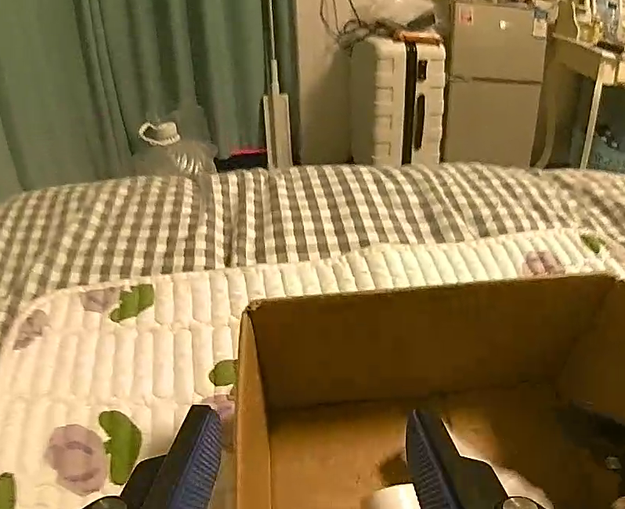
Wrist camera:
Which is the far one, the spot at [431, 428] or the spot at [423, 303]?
The spot at [423, 303]
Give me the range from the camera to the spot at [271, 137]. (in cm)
216.1 cm
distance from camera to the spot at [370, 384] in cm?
29.2 cm
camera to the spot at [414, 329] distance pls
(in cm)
25.9 cm
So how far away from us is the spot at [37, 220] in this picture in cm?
44.8 cm
